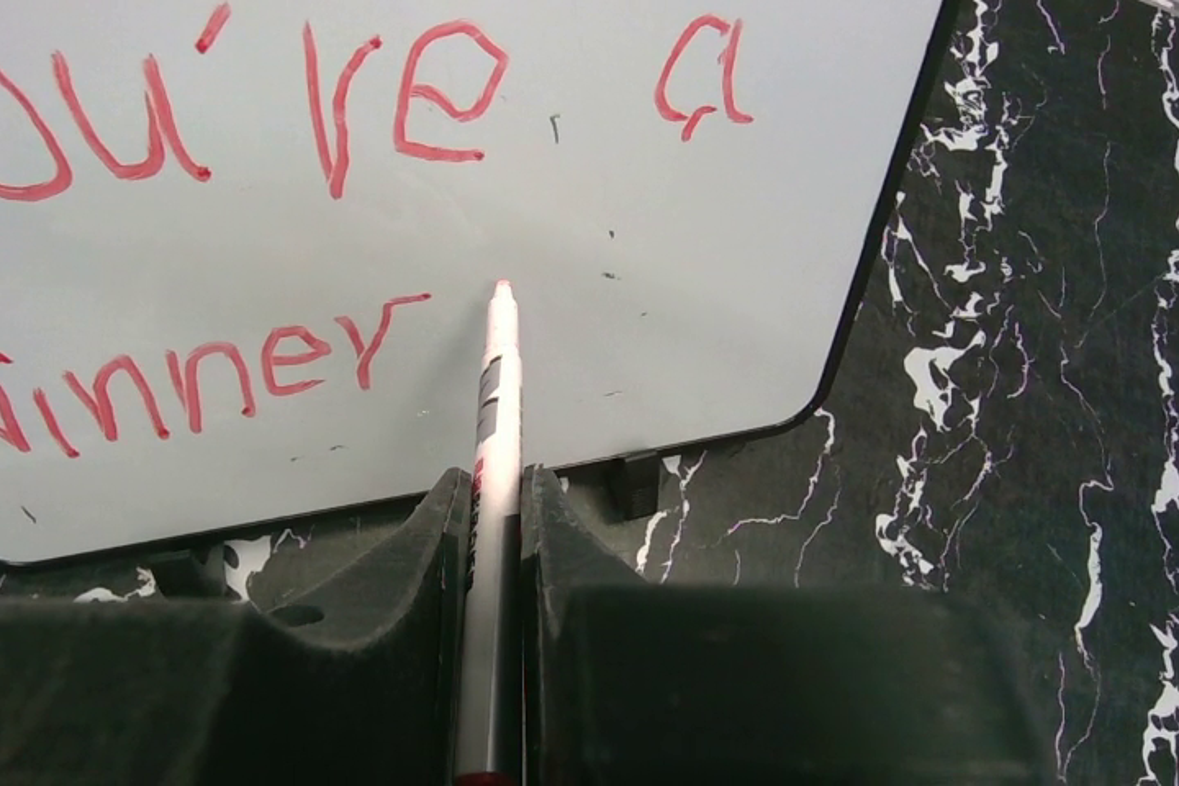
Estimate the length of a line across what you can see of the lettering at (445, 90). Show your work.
True size ≈ 2.0 cm
Endpoints: (401, 79), (490, 101)
Apparent size = √((490 - 401)² + (101 - 79)²) = 92 px
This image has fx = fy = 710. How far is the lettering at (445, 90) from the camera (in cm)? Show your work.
Distance = focal length × true size / apparent size = 710 × 2.0 / 92 = 15.4 cm
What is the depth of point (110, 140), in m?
0.152
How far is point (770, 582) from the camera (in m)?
0.286
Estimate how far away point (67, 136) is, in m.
0.150
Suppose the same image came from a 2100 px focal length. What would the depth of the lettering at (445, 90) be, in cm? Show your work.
Distance = focal length × true size / apparent size = 2100 × 2.0 / 92 = 45.7 cm
